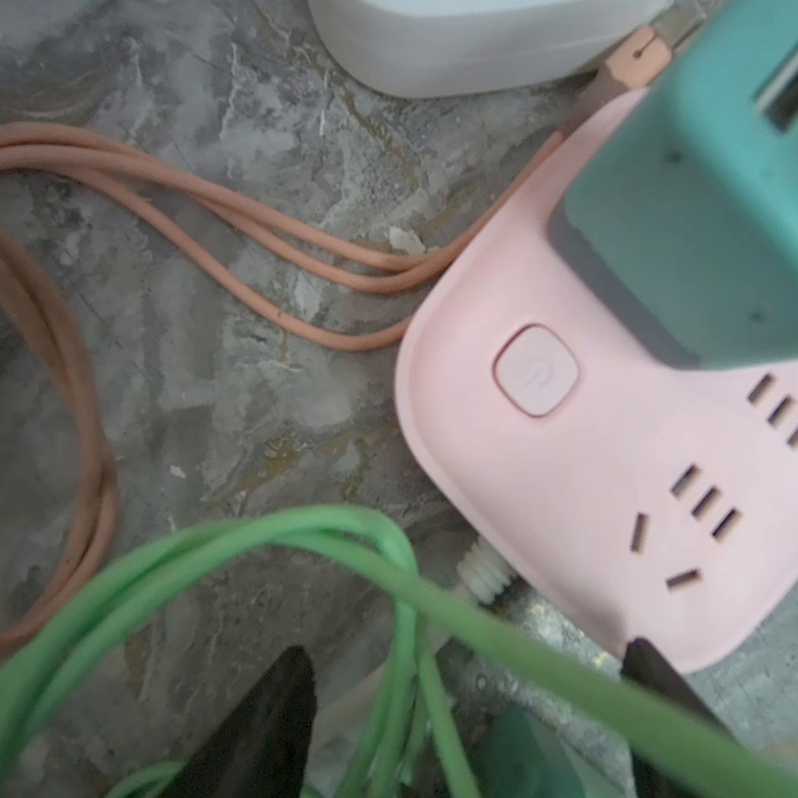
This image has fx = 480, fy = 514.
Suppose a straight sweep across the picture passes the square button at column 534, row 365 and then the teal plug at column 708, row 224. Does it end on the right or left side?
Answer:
Right
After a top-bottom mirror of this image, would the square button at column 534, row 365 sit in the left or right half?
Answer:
Right
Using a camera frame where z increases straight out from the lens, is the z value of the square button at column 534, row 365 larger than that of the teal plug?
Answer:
Yes
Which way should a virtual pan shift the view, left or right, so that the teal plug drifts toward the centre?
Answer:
Right
